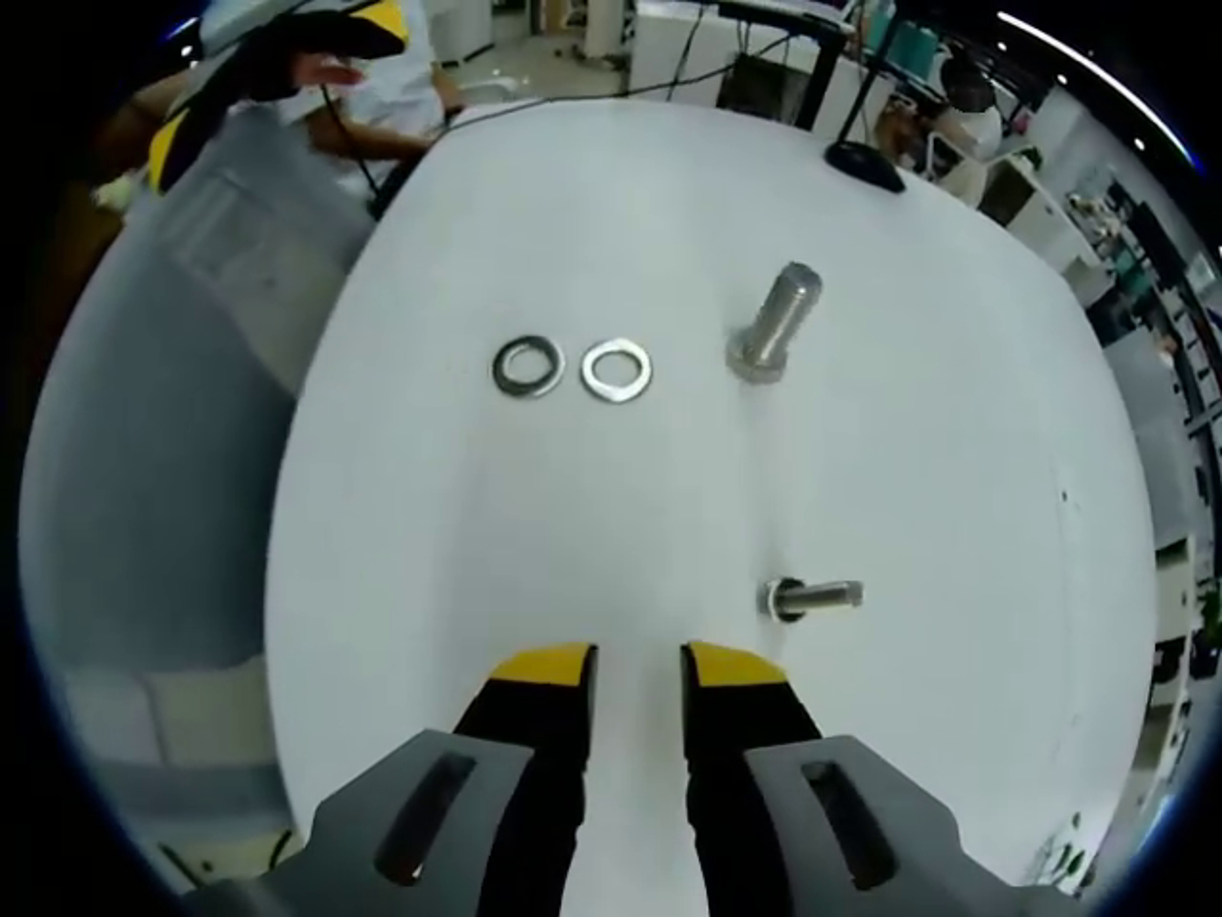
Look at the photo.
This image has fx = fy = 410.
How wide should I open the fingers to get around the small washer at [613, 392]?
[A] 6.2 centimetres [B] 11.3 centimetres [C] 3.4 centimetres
[C]
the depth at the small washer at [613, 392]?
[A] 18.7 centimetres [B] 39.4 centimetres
[A]
